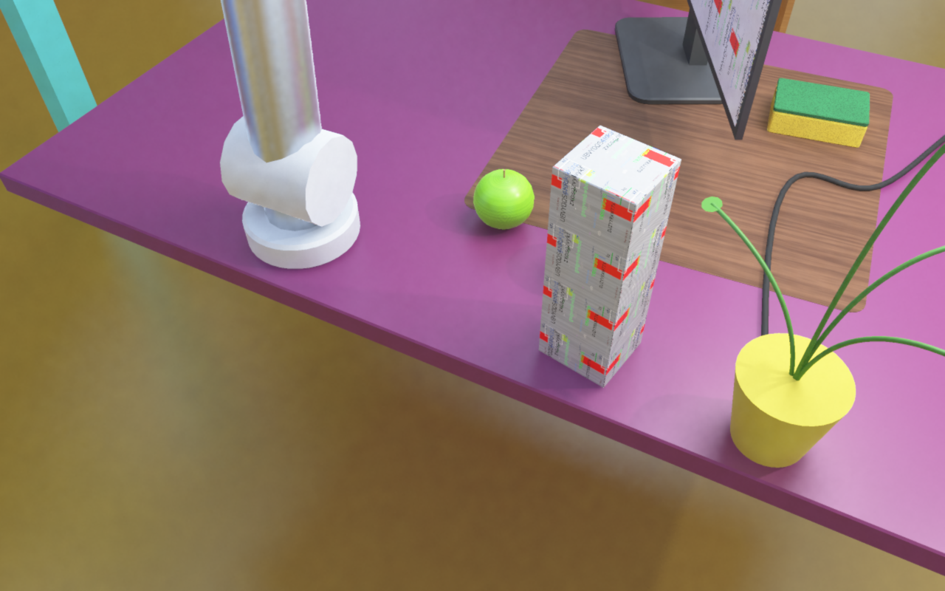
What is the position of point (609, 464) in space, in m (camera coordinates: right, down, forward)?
(0.245, 0.302, 1.431)

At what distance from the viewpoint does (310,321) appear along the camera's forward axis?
167.1cm

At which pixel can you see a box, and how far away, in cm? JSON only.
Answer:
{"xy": [603, 250], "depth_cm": 63.9}

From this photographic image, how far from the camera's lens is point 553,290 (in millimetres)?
711

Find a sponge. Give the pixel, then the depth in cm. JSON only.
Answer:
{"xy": [819, 112], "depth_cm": 98.5}

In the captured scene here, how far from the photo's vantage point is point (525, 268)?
861 mm

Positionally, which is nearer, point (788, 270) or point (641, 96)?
point (788, 270)

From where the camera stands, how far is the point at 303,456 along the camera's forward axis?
144.9cm

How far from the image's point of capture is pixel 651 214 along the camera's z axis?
0.626m

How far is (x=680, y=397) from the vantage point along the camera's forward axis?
74.3 centimetres

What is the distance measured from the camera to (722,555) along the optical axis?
1312 millimetres

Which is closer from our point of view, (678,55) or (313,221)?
(313,221)

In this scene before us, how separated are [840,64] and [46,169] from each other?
3.512 feet

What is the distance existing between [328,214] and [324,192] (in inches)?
1.19

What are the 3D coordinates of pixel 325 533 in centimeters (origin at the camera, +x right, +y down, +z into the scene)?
(-24.8, 40.0, 134.8)

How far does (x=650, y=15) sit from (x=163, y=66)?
0.730 m

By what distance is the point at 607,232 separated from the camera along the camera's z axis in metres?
0.623

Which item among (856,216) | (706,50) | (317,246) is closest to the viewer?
(317,246)

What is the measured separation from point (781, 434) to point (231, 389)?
1.163 meters
